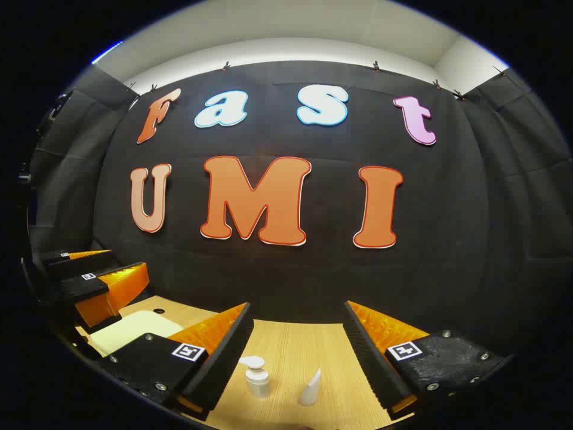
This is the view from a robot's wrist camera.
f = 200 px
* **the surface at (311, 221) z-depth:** 57.1 cm.
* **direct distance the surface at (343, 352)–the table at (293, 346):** 16.1 cm.
